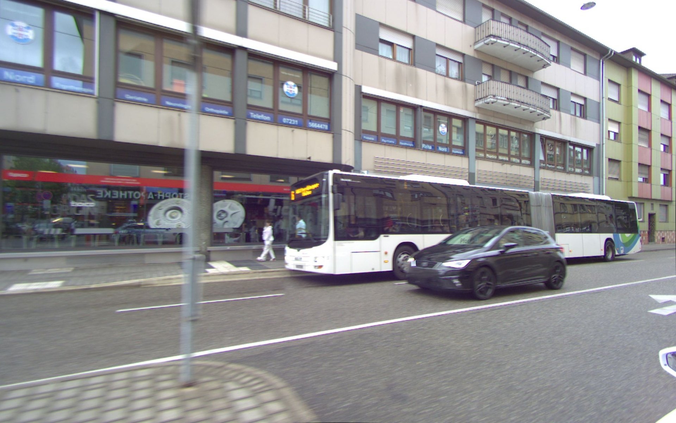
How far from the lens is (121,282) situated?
8814 millimetres

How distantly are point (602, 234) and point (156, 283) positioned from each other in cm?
1780

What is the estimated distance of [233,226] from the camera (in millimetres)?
12297

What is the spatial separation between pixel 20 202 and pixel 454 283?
20691 millimetres

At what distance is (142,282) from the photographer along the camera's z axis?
876 cm

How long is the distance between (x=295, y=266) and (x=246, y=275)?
61.3 inches

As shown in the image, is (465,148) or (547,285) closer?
(547,285)

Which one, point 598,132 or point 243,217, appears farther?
point 598,132

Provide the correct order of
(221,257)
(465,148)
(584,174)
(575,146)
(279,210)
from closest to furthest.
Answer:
(221,257) → (279,210) → (465,148) → (584,174) → (575,146)

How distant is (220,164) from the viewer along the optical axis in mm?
11870

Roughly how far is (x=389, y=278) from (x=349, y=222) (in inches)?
79.4

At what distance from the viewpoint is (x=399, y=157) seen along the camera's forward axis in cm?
1598

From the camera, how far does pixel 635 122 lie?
2856 centimetres

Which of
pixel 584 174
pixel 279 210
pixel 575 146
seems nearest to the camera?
pixel 279 210

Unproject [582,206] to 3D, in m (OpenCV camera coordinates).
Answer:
(13.06, -0.38, 18.75)

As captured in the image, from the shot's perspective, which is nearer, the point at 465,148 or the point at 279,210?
the point at 279,210

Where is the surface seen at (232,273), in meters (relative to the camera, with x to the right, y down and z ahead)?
(-3.11, 1.65, 9.97)

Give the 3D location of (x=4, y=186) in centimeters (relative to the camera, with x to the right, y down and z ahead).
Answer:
(-896, -71, 925)

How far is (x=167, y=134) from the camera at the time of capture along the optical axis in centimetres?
1009

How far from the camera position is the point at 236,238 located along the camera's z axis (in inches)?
601

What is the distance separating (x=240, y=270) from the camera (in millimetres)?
10475

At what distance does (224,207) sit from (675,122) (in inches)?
1733

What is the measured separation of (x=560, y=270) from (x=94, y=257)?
41.5 ft
